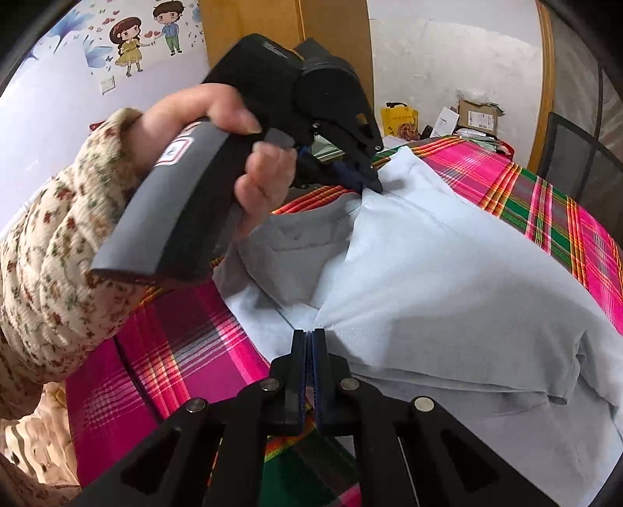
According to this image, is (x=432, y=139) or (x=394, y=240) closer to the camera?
(x=394, y=240)

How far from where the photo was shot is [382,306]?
0.14 m

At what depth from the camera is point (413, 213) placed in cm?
18.6

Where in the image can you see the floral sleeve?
(51, 250)

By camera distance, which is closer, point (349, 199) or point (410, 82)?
point (349, 199)

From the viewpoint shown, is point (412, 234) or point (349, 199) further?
point (349, 199)

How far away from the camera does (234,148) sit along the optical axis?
3.53 inches

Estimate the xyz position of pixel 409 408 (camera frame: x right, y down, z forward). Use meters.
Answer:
(0.032, 0.043, 0.064)

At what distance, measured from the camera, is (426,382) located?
0.11 meters

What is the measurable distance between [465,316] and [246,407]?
13.2 cm

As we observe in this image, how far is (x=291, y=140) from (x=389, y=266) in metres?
0.10

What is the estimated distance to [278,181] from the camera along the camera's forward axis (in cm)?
10.9

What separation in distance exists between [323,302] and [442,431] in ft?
0.35

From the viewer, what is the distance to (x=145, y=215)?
0.212 ft

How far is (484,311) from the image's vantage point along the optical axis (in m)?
0.12

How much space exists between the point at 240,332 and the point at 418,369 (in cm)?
10.6

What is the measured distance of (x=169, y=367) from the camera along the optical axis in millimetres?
126

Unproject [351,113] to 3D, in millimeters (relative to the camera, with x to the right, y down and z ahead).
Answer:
(25, -98, 121)
